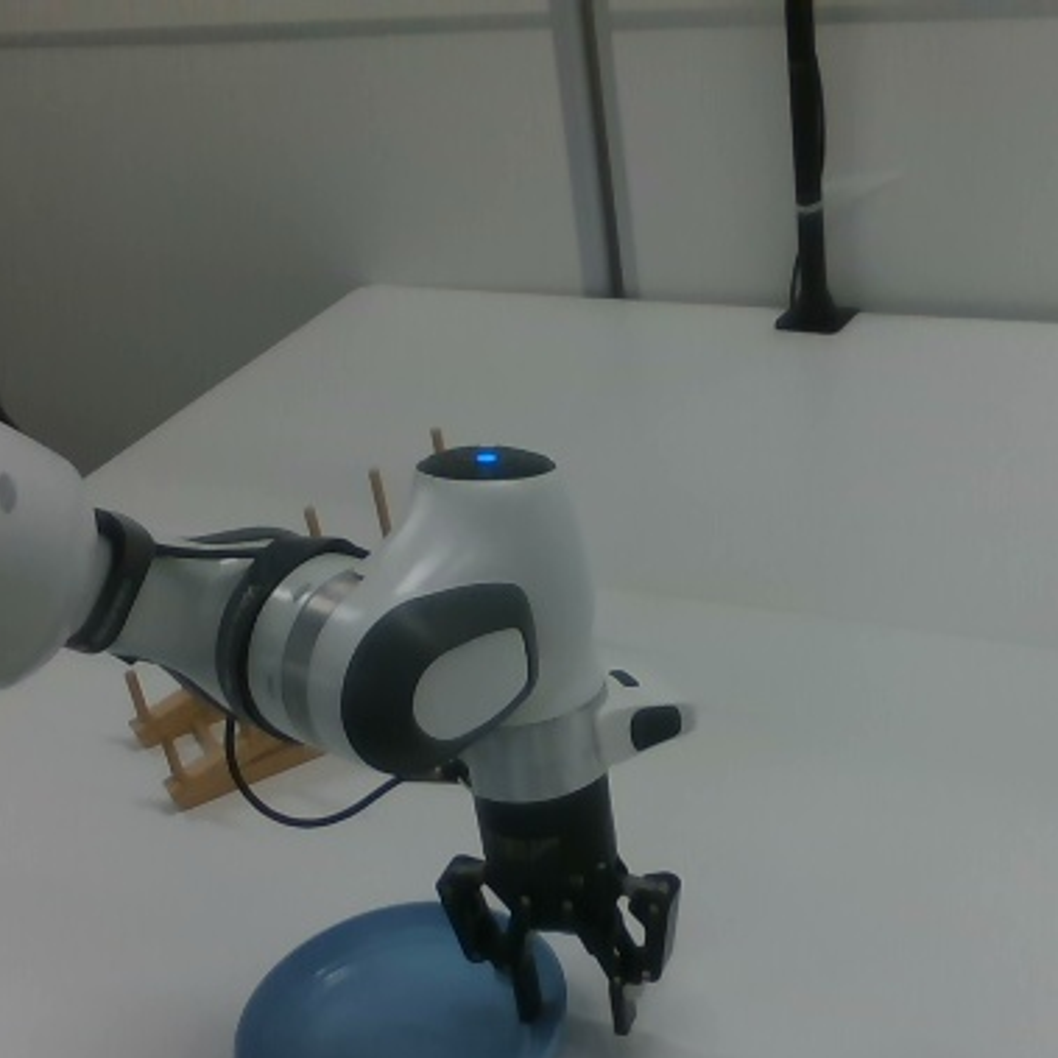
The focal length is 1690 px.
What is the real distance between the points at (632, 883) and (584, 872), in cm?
3.4
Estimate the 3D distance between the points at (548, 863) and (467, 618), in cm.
17.7
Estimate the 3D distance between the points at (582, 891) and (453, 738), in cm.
18.2
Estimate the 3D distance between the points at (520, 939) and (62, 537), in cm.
42.2
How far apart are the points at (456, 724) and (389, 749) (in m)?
0.03
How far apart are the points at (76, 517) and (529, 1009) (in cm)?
47.5
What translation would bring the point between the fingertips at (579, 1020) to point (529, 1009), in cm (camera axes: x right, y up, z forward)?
-3.0, 0.6, 0.1
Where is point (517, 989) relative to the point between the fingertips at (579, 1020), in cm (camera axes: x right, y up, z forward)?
-3.6, 2.0, -1.1
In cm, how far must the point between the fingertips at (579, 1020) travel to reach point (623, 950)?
5.9
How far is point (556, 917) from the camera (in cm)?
94.7
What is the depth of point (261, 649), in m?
0.80
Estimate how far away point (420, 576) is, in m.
0.78
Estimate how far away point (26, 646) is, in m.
0.62
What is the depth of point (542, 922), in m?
0.95
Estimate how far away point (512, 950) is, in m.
0.97
